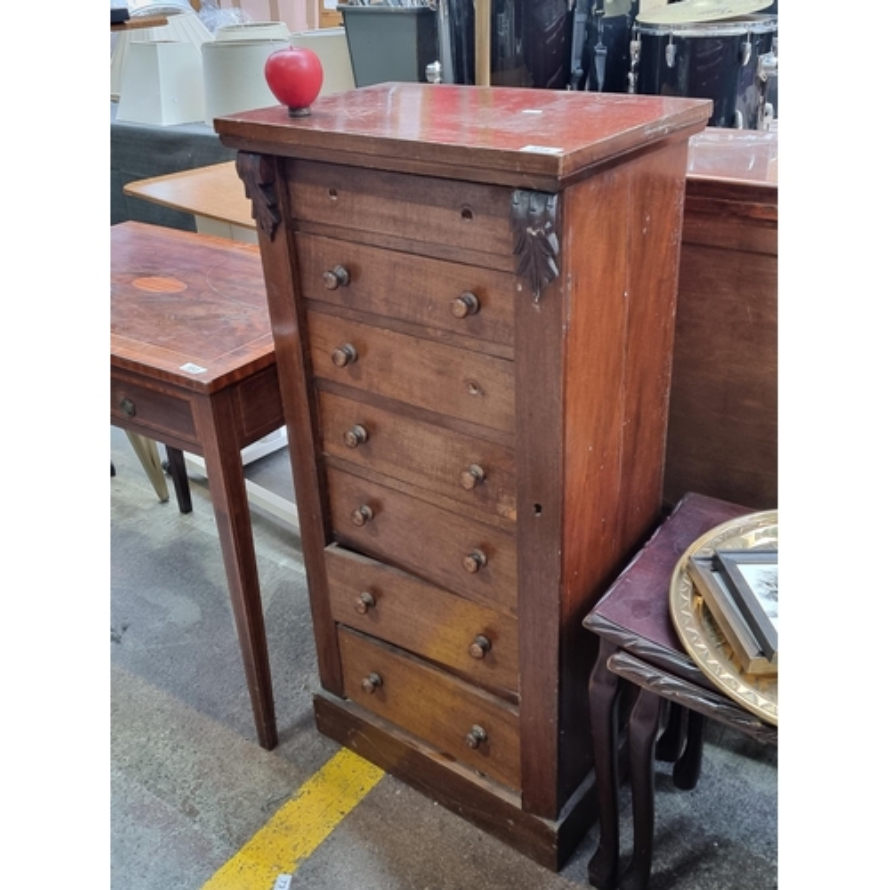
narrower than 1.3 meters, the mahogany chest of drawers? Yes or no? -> yes
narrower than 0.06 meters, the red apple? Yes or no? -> no
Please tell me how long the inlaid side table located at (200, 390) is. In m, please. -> ~0.97 meters
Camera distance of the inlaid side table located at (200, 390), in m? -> ~2.33 meters
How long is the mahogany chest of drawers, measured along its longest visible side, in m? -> ~1.19 meters
